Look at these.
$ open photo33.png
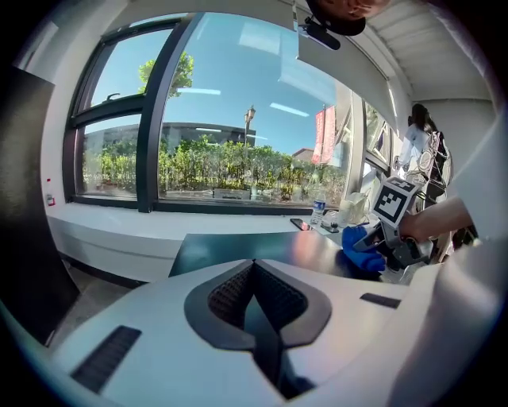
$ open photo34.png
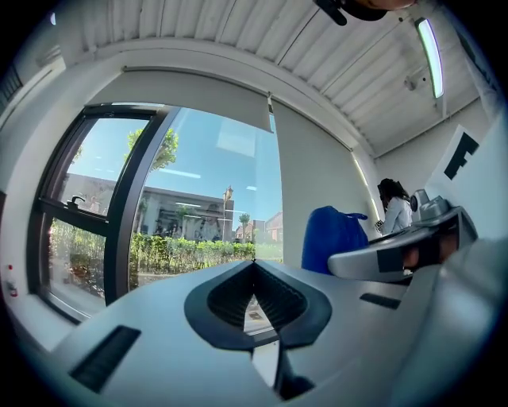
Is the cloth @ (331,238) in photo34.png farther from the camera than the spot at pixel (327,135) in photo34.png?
No.
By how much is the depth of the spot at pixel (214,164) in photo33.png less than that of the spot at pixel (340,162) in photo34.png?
58 centimetres.
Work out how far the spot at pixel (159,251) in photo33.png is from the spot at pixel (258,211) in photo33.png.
59 centimetres.
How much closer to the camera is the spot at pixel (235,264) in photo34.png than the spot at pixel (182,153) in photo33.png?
57 centimetres.
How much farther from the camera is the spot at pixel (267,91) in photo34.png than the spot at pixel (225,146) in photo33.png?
33 centimetres.
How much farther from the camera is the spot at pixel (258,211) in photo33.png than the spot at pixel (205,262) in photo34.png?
17 centimetres.
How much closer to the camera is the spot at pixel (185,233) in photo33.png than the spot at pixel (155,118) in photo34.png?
14 centimetres.
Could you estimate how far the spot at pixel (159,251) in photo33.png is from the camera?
40 centimetres.
